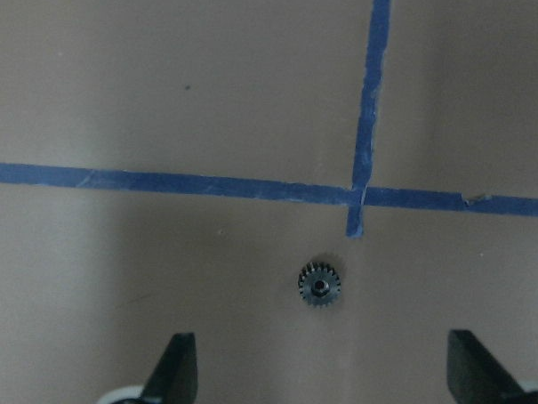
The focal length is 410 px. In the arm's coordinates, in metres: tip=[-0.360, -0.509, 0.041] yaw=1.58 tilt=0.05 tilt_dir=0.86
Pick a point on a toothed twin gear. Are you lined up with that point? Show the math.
Toothed twin gear: pixel (318, 279)
Going straight down, the gripper lands at: (307, 291)
Gap right in the image ~ 0.006 m
Gap up in the image ~ 0.006 m
Image right, in the arm's axes = (cos(yaw), sin(yaw)) = (cos(1.58), sin(1.58)) = (-0.009, 1.000)
Image up, in the arm's axes = (-sin(yaw), cos(yaw)) = (-1.000, -0.009)
Move = gap right * image right + gap up * image up = 0.006 * (-0.009, 1.000) + 0.006 * (-1.000, -0.009) = (-0.006, 0.006) m
New position = tip + move = (-0.360, -0.509) + (-0.006, 0.006) = (-0.366, -0.503) m
Length of the move = sqrt((-0.006)**2 + 0.006**2) = 0.008 m
Lined up (within 0.02 m)? 0.008 < 0.02, so yes
